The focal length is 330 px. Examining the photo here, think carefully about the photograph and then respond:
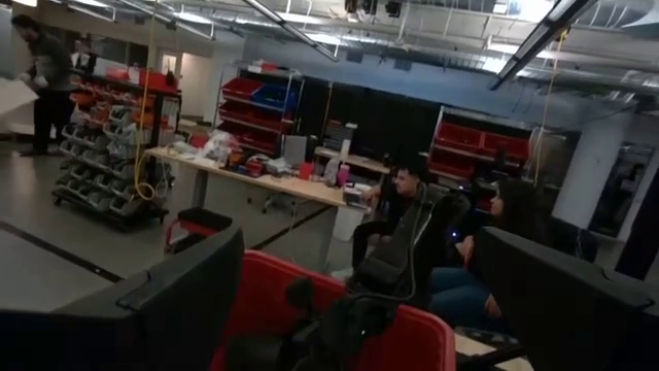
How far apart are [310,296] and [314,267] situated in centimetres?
262.0

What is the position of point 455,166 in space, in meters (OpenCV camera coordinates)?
(1.639, -0.293, 4.402)

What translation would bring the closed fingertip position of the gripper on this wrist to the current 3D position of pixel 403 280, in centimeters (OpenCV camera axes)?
(10.2, 12.5, 41.1)

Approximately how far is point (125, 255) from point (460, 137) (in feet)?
13.056

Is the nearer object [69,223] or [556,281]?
[556,281]

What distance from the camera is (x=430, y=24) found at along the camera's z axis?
14.702 feet

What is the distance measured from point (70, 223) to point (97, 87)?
3.939 ft

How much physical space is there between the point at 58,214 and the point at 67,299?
4.330 ft

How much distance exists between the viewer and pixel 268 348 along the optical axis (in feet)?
1.984

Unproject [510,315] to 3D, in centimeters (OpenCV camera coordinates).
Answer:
(4.9, 3.5, 9.1)

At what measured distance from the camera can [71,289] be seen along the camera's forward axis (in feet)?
6.914

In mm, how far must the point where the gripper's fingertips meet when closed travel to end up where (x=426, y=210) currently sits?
522

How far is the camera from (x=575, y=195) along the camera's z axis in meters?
4.528

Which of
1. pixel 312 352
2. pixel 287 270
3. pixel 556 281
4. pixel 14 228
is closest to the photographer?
pixel 556 281

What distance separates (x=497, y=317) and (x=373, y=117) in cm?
362.3

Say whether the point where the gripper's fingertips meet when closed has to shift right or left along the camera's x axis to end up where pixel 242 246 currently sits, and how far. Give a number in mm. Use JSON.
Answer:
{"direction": "left", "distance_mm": 39}

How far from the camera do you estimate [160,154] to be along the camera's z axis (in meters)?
2.625

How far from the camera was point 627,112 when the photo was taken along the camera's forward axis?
4.360 meters

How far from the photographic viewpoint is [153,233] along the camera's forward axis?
3049 millimetres

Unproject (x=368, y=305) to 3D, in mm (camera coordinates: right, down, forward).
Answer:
(52, 165, 471)

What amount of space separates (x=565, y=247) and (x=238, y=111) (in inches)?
185.58

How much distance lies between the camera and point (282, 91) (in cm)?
513.0

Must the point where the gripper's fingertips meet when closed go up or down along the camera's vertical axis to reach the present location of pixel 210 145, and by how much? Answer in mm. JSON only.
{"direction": "up", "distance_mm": 391}

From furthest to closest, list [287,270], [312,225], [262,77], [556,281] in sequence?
[262,77] > [312,225] > [287,270] > [556,281]

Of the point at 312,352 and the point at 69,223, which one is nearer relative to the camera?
the point at 312,352

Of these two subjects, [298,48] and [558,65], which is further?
[298,48]

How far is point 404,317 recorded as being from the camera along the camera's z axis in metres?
0.594
